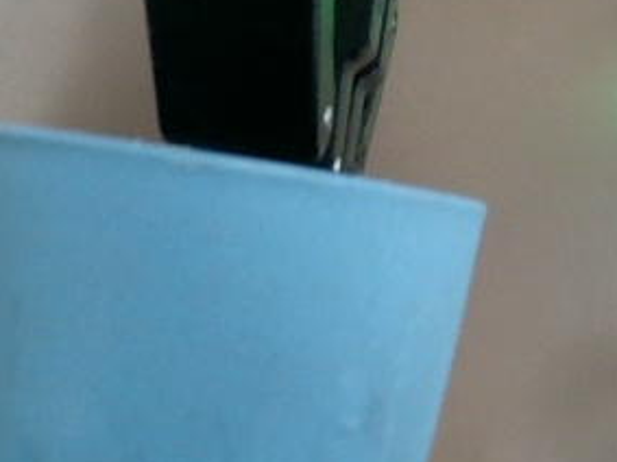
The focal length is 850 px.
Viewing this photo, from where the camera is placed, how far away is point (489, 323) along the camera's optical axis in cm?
57.5

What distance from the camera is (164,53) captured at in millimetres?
148

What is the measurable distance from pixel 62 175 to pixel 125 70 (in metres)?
0.414

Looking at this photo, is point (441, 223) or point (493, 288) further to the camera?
point (493, 288)

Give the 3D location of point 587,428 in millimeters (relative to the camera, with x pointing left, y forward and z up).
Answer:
(-197, 596, -139)

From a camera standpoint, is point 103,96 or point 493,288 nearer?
point 103,96

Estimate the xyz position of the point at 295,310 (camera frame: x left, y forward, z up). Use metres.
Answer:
(0.002, 0.098, -0.009)

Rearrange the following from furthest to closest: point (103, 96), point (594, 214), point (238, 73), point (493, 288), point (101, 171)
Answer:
point (594, 214)
point (493, 288)
point (103, 96)
point (238, 73)
point (101, 171)

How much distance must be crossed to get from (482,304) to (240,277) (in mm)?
496

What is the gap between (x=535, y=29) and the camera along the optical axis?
628mm

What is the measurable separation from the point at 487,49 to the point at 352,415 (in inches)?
21.18

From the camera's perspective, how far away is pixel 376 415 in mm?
107

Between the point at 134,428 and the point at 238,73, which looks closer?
the point at 134,428

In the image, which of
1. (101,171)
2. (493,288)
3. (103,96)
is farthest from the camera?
(493,288)

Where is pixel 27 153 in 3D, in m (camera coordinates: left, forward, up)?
(0.033, 0.099, 0.009)

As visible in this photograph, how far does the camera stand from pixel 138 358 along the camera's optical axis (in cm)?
9.8

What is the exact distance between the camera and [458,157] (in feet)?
1.914

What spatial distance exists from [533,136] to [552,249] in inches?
3.25

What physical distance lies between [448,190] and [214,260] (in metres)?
0.493

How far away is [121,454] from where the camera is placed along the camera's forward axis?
10.1cm

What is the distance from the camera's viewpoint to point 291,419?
4.01 inches

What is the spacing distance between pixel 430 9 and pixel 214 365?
0.530m

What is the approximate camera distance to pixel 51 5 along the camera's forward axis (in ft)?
1.580
